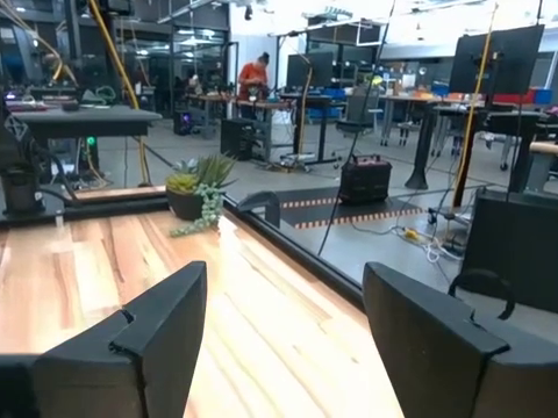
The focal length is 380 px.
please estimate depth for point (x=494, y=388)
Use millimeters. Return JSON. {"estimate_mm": 59}
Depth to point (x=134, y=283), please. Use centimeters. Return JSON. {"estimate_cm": 47.6}
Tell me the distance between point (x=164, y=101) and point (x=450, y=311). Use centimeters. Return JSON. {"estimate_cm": 536.6}
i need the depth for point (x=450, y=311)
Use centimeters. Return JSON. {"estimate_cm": 7.5}
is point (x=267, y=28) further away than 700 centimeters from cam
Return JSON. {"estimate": false}
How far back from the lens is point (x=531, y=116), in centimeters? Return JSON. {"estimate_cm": 229.5}
